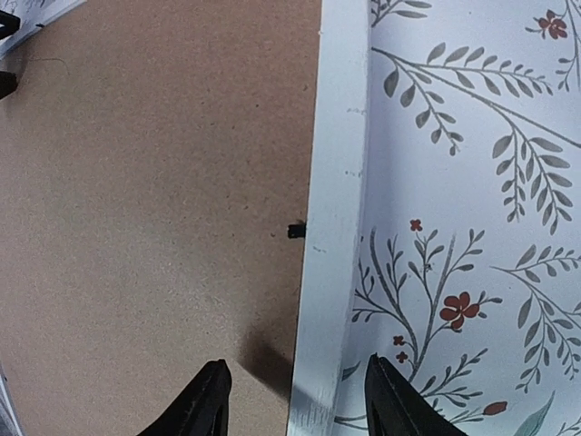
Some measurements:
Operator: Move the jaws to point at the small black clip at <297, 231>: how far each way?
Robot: 0 millimetres to the right, then 42 millimetres up.
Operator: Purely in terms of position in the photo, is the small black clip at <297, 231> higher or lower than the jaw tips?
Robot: Higher.
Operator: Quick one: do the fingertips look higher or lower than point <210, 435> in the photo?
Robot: Higher.
